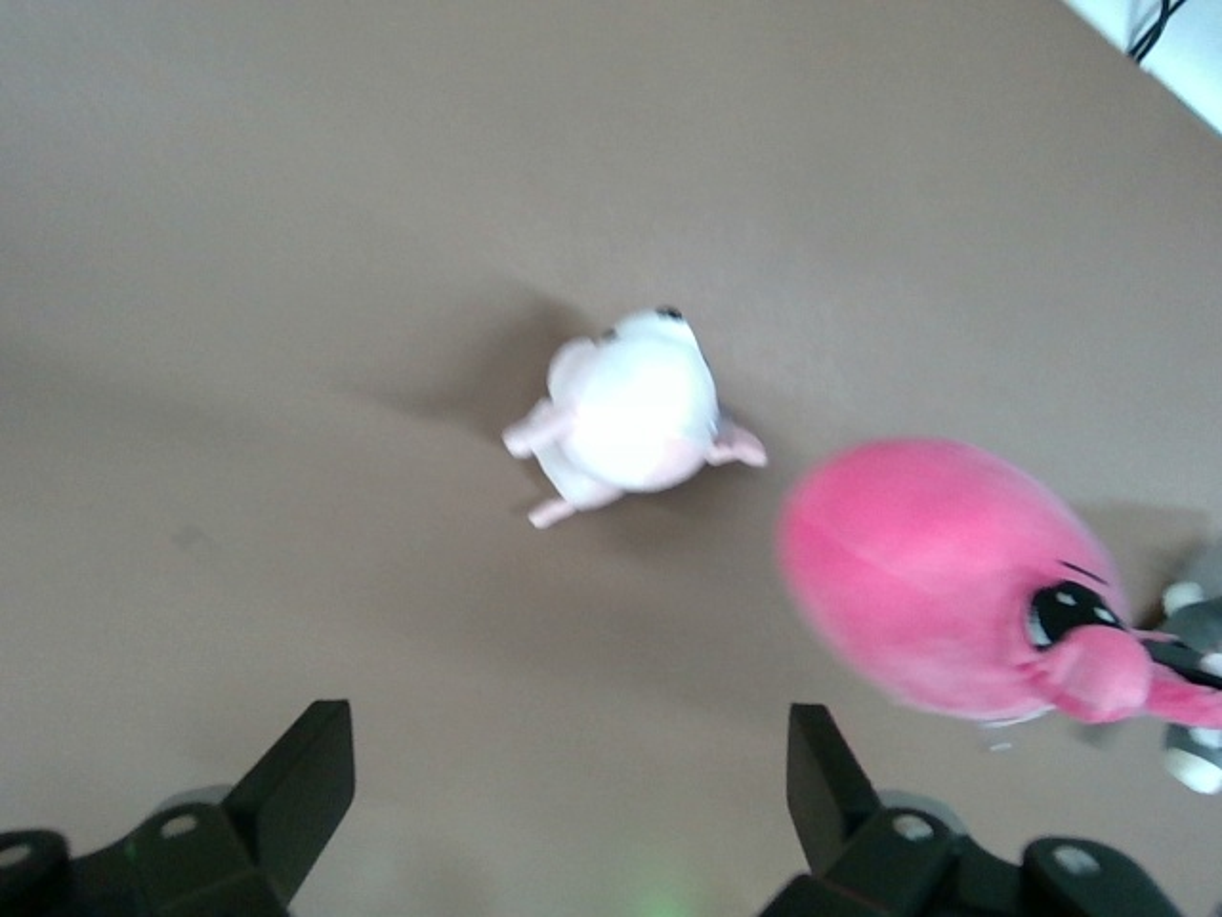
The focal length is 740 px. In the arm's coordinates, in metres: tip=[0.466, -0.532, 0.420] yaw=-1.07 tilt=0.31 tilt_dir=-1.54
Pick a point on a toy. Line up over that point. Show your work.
Toy: at (631, 421)
Going straight down, the gripper lands at: (446, 430)
Error right in the picture ≈ 0.095 m
Error up in the picture ≈ 0.027 m
Picture right, in the arm's axes = (cos(yaw), sin(yaw)) = (cos(-1.07), sin(-1.07)) = (0.480, -0.877)
Picture up, in the arm's axes = (-sin(yaw), cos(yaw)) = (0.877, 0.480)
Move = error right × picture right + error up × picture up = 0.095 × (0.480, -0.877) + 0.027 × (0.877, 0.480) = (0.069, -0.070) m
New position = tip + move = (0.466, -0.532) + (0.069, -0.070) = (0.535, -0.602) m
Length of the move = √(0.069² + (-0.070)²) = 0.098 m
Lined up already (within 0.02 m)? 0.098 ≥ 0.02, so no
